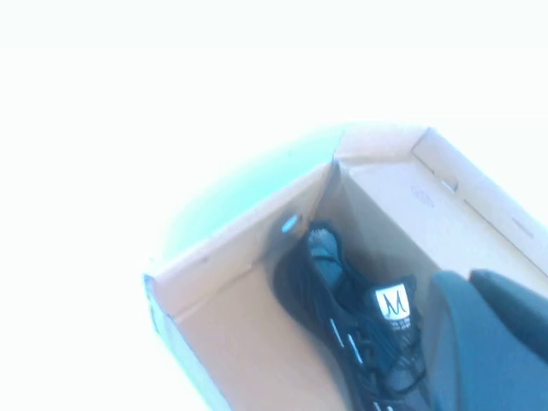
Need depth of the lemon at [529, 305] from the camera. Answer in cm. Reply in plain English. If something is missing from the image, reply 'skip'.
skip
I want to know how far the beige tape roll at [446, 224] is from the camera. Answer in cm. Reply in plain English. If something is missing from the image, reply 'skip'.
skip
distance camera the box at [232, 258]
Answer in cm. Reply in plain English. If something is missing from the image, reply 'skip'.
Roughly 50.5 centimetres from the viewpoint.
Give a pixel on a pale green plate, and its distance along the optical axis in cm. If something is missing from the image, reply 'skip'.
skip
